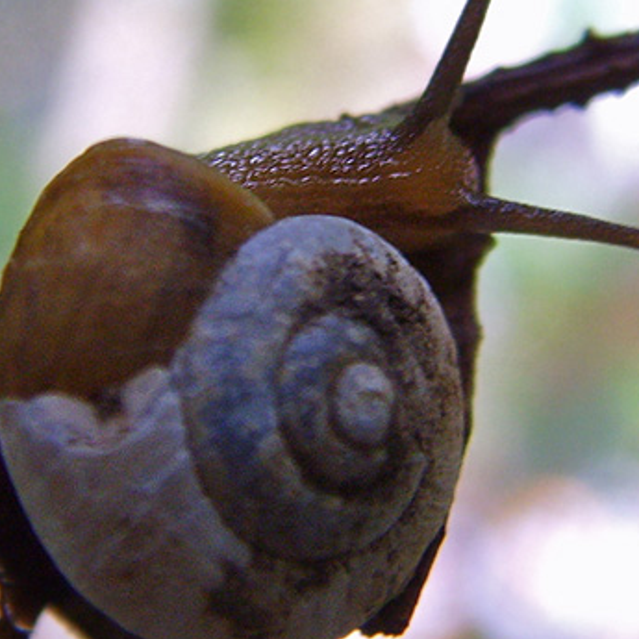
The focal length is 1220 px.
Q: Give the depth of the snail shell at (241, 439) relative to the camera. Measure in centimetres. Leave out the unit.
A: 3.9
